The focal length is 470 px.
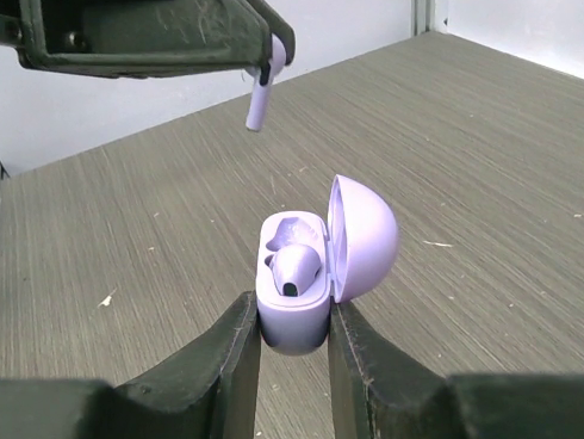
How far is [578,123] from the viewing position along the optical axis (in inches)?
19.86

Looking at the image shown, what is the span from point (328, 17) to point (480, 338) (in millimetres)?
612

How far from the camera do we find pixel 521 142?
495 millimetres

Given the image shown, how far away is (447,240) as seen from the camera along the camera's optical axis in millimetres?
399

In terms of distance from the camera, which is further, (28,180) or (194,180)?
(28,180)

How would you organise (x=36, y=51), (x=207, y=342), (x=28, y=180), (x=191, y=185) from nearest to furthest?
(x=207, y=342)
(x=36, y=51)
(x=191, y=185)
(x=28, y=180)

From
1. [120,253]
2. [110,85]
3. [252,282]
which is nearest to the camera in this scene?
[252,282]

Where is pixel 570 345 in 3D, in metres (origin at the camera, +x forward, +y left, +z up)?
(0.300, -0.185, -0.083)

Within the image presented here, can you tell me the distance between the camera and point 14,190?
1.979ft

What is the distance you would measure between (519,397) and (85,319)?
0.420 meters

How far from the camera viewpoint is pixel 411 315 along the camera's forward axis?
342 mm

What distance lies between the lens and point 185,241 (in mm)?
458

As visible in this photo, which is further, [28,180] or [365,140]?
[28,180]

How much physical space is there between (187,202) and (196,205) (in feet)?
0.048

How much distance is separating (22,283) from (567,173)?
0.535m

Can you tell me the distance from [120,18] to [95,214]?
0.395 m

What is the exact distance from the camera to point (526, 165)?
1.519 ft

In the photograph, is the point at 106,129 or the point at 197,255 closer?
the point at 197,255

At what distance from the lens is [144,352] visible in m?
0.357

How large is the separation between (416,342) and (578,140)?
312 mm

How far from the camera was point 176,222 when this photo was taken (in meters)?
0.485

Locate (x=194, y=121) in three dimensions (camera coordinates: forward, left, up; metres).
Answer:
(0.672, 0.137, 0.138)

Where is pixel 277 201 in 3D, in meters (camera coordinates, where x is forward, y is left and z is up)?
(0.486, 0.015, 0.019)
